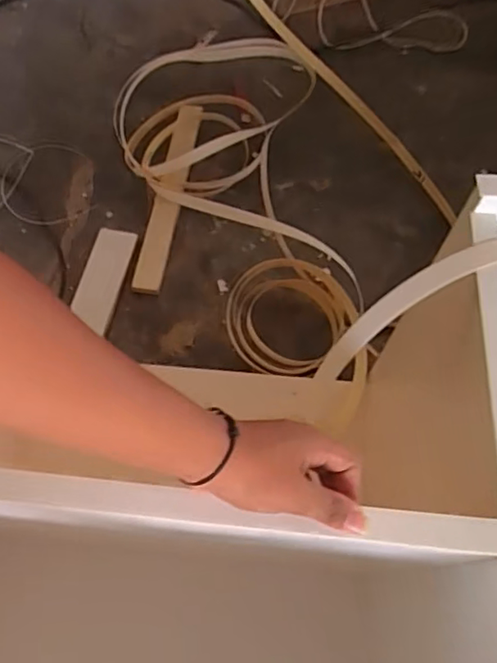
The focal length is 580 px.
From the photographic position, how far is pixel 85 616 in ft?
2.780

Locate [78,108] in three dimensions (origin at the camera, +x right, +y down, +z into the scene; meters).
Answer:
(-0.390, -0.508, 1.272)

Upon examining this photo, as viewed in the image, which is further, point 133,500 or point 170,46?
point 170,46

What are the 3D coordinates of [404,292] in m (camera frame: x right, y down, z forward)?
(0.131, -0.035, 0.513)

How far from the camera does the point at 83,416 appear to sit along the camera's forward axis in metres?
0.292

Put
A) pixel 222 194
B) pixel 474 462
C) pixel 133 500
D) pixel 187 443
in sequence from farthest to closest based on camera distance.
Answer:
pixel 222 194, pixel 474 462, pixel 133 500, pixel 187 443

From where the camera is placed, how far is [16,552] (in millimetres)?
855

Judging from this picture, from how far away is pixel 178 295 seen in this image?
111.5cm

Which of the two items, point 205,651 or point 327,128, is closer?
point 205,651

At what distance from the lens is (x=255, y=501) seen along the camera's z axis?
37.3 centimetres

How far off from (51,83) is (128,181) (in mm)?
394

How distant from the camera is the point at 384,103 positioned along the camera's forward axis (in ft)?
4.696

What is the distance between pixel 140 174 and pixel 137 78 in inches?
10.58

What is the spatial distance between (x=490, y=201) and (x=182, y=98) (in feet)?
3.249

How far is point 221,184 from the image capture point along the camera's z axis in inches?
47.01

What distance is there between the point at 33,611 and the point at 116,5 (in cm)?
151.1

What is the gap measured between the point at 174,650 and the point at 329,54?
1.314 metres

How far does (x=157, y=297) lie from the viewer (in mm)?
1111

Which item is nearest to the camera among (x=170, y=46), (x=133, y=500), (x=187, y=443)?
(x=187, y=443)

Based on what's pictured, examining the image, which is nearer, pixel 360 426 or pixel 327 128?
pixel 360 426

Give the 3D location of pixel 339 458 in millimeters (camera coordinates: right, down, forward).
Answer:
(61, 87, 415)

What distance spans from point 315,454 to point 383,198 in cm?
94.3

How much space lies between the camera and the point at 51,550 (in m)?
0.865
